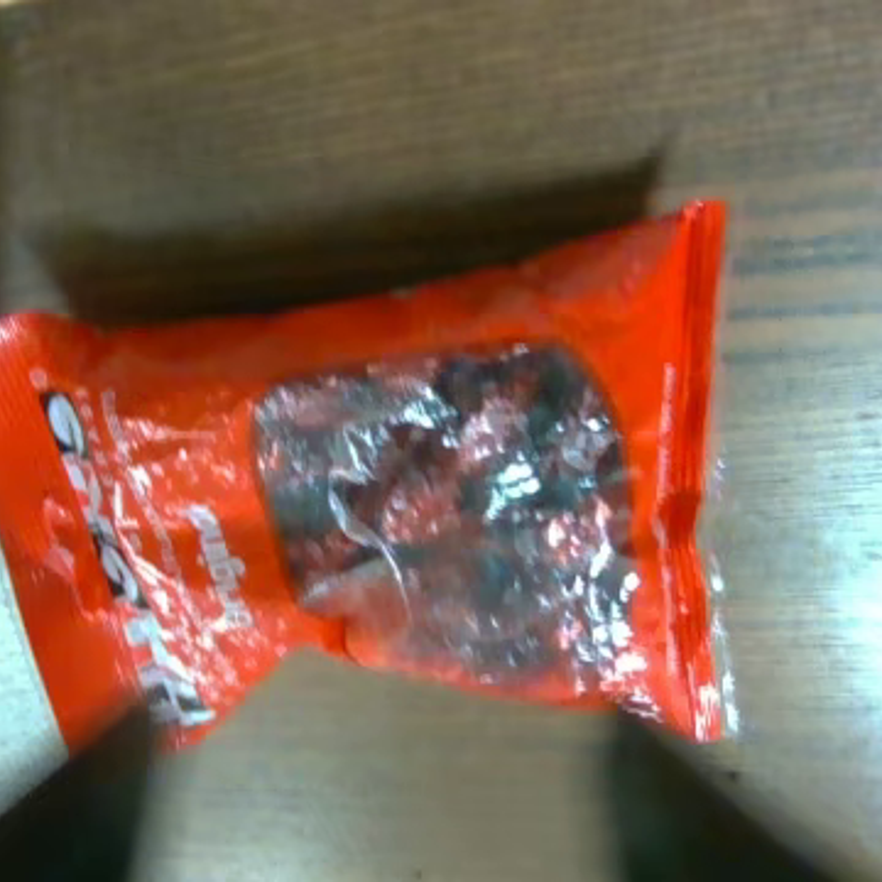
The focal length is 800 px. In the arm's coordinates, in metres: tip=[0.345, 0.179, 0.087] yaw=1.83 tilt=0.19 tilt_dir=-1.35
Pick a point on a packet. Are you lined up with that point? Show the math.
Packet: pixel (378, 478)
Where the gripper would land: (432, 513)
Error right in the picture ≈ -0.011 m
Error up in the picture ≈ 0.006 m
Picture right, in the arm's axes = (cos(yaw), sin(yaw)) = (cos(1.83), sin(1.83)) = (-0.256, 0.967)
Picture up, in the arm's axes = (-sin(yaw), cos(yaw)) = (-0.967, -0.256)
Move = error right × picture right + error up × picture up = -0.011 × (-0.256, 0.967) + 0.006 × (-0.967, -0.256) = (-0.003, -0.012) m
Target = tip + move = (0.345, 0.179) + (-0.003, -0.012) = (0.342, 0.167) m
Length of the move = √((-0.003)² + (-0.012)²) = 0.012 m
Lined up (within 0.02 m)? 0.012 < 0.02, so yes
